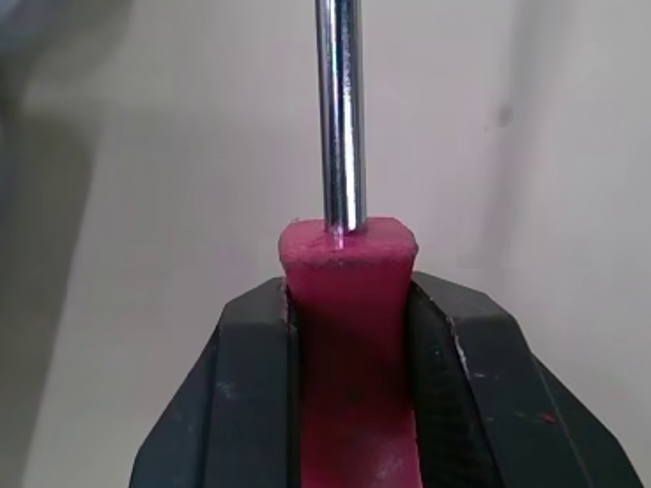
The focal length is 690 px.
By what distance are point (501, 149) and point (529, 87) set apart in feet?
0.051

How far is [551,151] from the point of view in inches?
5.70

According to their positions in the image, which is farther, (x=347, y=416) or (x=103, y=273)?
(x=103, y=273)

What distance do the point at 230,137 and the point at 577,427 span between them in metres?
0.099

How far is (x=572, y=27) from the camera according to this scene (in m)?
0.151

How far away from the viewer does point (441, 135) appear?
0.478 ft

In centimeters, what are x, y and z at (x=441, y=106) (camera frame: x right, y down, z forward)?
(2.4, -2.9, 14.7)

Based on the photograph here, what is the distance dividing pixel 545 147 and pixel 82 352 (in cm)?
10.3

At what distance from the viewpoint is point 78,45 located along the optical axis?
14.8 cm

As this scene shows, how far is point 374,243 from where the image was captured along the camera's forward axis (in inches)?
3.51

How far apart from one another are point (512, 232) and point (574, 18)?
0.051 m

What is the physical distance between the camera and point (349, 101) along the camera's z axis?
0.296 ft

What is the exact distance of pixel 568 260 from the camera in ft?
0.458

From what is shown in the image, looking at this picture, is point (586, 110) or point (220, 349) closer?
point (220, 349)

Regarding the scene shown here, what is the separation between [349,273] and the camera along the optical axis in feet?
0.290

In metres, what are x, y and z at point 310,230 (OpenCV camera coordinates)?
(-0.002, -0.002, 0.093)

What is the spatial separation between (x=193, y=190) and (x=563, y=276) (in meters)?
0.076

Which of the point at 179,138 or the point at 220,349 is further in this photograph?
the point at 179,138

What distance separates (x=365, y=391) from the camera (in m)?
0.092

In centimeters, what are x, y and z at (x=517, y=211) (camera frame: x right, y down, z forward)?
(3.9, -0.7, 14.2)

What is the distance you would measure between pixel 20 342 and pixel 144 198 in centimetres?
3.8
